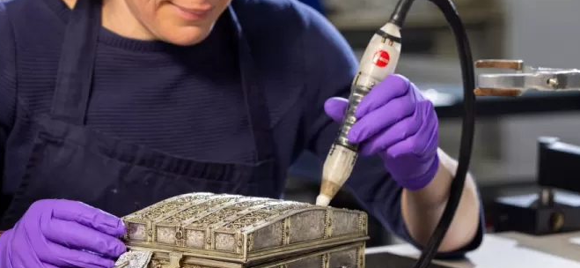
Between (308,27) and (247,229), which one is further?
(308,27)

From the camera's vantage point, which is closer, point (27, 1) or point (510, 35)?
point (27, 1)

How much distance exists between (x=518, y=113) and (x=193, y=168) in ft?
6.84

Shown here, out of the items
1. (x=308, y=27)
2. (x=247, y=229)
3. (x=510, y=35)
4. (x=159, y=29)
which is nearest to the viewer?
(x=247, y=229)

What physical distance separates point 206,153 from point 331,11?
3.58 meters

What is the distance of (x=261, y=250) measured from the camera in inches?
40.4

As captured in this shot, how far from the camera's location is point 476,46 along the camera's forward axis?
523 cm

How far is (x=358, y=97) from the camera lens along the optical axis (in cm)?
125

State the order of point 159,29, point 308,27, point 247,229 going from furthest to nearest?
1. point 308,27
2. point 159,29
3. point 247,229

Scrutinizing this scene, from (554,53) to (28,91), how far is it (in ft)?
12.5

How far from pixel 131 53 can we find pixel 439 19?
3.77m

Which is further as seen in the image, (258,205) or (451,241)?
(451,241)

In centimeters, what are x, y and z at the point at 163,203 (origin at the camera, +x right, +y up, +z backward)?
(-13, -7, -114)

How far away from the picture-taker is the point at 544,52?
4.94m

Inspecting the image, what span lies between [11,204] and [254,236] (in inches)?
21.4

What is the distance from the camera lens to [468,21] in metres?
5.11

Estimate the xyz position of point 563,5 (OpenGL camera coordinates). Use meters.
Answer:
(1.16, 0.54, -4.84)

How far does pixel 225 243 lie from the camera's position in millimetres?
1015

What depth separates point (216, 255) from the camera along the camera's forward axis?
1016 mm

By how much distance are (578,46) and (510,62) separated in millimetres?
3760

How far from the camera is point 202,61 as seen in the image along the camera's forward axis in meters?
1.51

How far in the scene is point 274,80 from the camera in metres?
1.55

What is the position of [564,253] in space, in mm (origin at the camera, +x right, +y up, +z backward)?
(363, -158, -1524)
